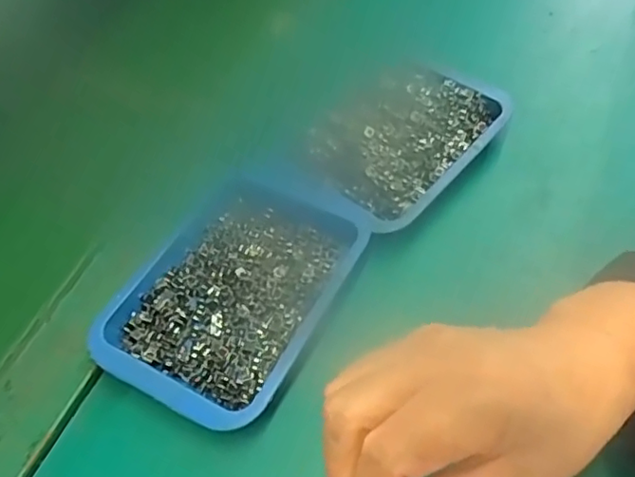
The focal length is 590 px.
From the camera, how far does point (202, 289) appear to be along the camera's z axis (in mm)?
373

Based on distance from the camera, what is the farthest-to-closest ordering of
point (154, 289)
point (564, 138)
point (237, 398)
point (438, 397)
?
point (564, 138), point (154, 289), point (237, 398), point (438, 397)

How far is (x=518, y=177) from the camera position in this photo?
1.341 ft

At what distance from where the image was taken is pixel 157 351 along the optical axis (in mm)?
353

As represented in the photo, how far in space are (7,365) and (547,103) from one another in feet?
1.382

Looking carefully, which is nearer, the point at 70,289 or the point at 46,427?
the point at 46,427

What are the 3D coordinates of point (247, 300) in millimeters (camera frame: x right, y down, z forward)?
(-43, 38, 364)

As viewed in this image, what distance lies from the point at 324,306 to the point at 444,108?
0.555ft

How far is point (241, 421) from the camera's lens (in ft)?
1.025

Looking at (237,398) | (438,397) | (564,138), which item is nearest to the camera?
(438,397)

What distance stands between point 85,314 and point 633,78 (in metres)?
0.432

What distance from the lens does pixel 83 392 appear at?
34.8 centimetres

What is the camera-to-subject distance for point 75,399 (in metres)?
0.346

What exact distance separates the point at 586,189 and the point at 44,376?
1.195ft

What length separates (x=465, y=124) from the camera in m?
0.407

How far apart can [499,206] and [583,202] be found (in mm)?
57

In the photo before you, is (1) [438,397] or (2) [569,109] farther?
(2) [569,109]

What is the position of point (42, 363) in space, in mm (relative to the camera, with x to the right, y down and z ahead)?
(-161, 73, 359)

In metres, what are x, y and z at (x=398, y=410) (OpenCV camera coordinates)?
(0.026, 0.056, 0.190)

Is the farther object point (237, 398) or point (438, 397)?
point (237, 398)

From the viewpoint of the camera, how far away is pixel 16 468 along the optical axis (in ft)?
1.068

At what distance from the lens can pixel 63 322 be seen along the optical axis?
372mm

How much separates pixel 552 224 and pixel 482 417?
0.233 metres
